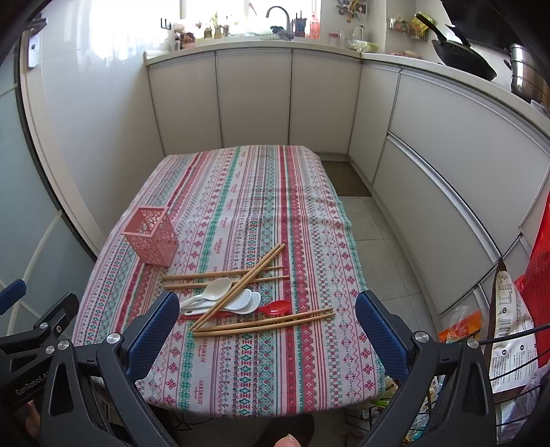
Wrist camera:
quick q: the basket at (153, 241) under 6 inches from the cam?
No.
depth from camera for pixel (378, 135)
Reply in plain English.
It's about 34.0 inches away.
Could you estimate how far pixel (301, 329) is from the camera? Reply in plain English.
Roughly 12.5 inches from the viewpoint.
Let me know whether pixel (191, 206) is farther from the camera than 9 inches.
Yes.
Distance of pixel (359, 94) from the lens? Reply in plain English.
I'd say 37.7 inches.
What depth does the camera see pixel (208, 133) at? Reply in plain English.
44.7 inches.
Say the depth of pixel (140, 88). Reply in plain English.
Around 30.2 inches.
